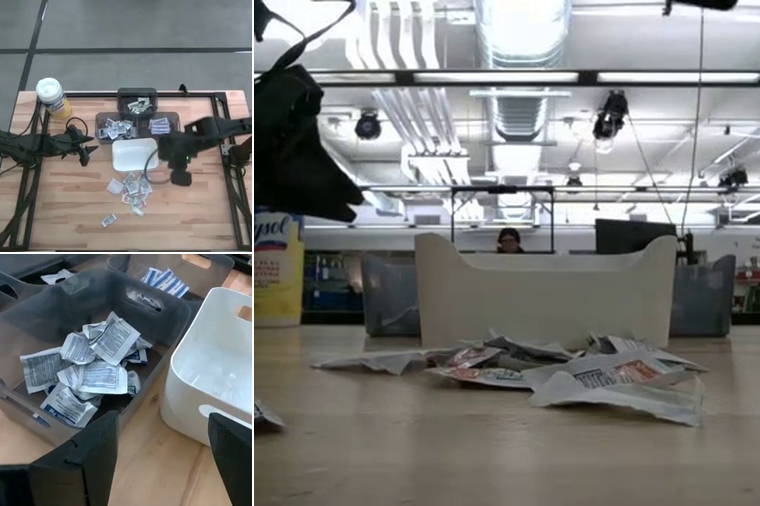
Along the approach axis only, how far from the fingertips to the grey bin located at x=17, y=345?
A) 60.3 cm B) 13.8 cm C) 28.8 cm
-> B)
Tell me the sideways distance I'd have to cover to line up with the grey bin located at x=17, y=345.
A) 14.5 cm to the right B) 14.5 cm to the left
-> B)
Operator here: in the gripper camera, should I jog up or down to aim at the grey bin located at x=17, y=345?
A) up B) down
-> A)
